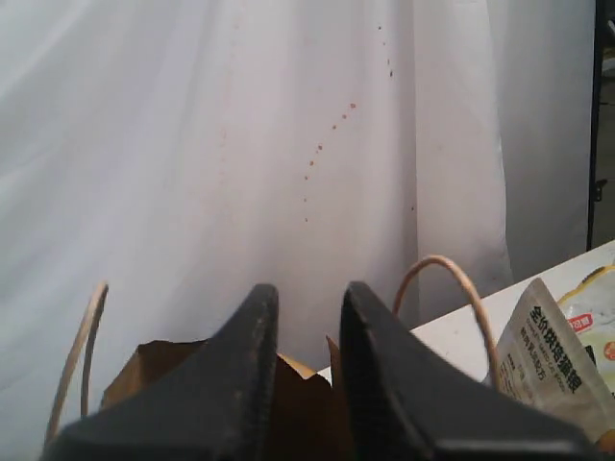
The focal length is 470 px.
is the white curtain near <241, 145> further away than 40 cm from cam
yes
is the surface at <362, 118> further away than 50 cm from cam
yes
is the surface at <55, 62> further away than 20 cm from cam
yes
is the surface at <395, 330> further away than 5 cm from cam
yes
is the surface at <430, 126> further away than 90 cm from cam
no
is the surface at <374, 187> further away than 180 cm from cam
no
